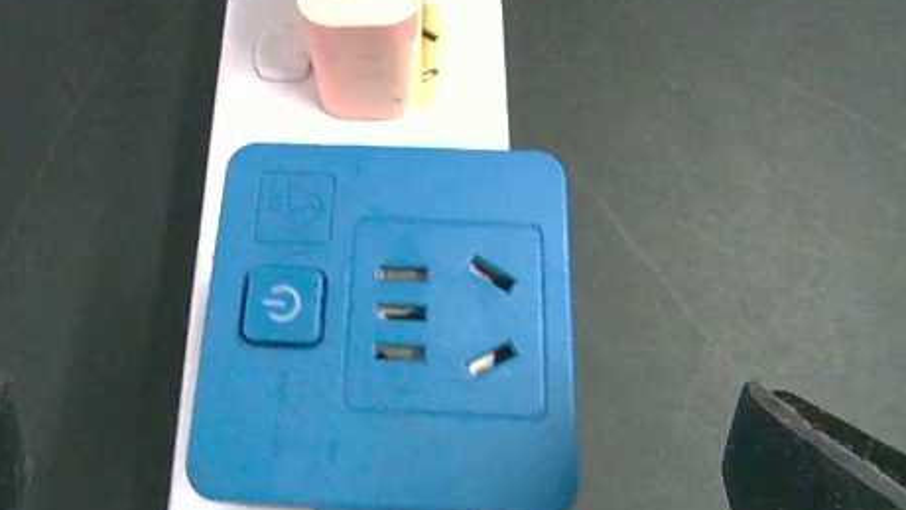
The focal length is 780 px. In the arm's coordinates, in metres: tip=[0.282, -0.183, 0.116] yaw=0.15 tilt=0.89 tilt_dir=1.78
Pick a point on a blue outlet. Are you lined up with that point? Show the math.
Blue outlet: pixel (387, 347)
Spot straight below the gripper: (389, 450)
Gap right in the image: about -0.001 m
Gap up in the image: about 0.016 m
Image right, in the arm's axes = (cos(yaw), sin(yaw)) = (cos(0.15), sin(0.15)) = (0.989, 0.149)
Image up, in the arm's axes = (-sin(yaw), cos(yaw)) = (-0.149, 0.989)
Move = gap right * image right + gap up * image up = -0.001 * (0.989, 0.149) + 0.016 * (-0.149, 0.989) = (-0.003, 0.016) m
New position = tip + move = (0.282, -0.183) + (-0.003, 0.016) = (0.279, -0.167) m
Distance to move = sqrt((-0.003)^2 + 0.016^2) = 0.016 m
Lined up (within 0.02 m)? 0.016 < 0.02, so yes
